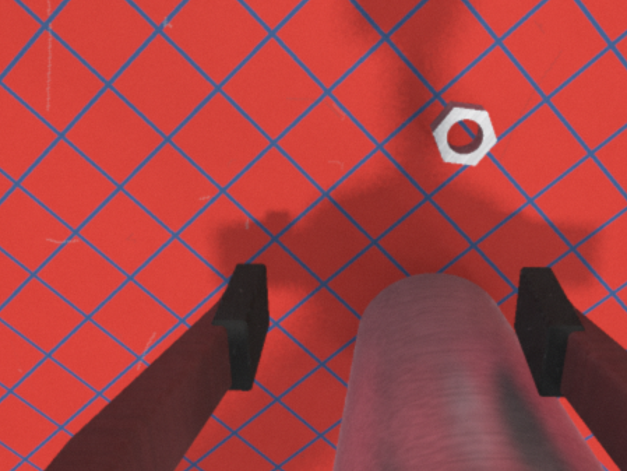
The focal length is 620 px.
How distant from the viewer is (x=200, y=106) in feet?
0.598

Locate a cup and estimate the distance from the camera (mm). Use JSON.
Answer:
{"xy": [460, 432], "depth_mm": 124}

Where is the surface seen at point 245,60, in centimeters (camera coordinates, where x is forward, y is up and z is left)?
(17.6, 5.0, 1.9)

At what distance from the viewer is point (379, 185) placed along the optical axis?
189mm

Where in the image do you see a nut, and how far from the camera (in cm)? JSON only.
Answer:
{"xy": [467, 150], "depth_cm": 17.8}

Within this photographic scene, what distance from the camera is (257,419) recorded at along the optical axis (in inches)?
9.08

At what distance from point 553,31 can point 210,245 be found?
0.400 feet

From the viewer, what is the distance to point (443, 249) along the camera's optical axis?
19.7 cm

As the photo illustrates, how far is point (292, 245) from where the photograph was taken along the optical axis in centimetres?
20.0

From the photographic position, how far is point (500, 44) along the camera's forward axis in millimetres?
169

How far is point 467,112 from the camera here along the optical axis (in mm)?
169

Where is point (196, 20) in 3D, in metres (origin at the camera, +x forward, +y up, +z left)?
(0.172, 0.060, 0.033)

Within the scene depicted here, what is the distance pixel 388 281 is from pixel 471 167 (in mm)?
47

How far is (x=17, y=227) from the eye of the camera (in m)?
0.203
